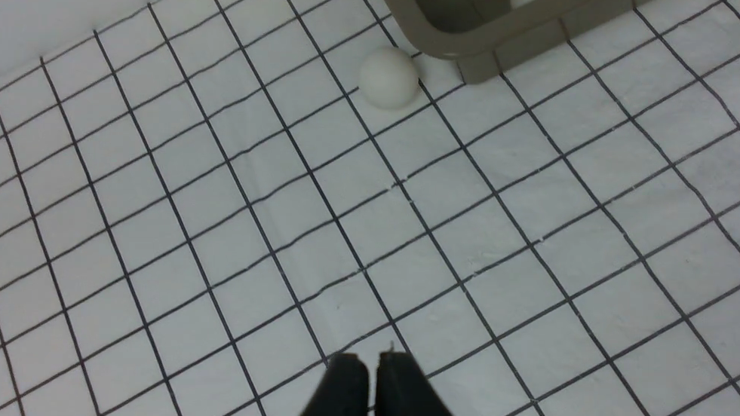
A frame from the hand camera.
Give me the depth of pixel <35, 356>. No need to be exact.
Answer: 441 mm
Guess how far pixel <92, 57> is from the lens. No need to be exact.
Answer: 529 mm
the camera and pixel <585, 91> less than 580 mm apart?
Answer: Yes
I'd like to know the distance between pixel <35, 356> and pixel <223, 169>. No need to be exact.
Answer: 174 mm
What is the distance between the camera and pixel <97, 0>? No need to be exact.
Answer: 526 mm
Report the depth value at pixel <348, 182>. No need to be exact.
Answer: 448 mm
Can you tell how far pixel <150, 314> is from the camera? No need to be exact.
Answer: 438 mm
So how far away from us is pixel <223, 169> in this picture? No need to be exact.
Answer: 470 mm
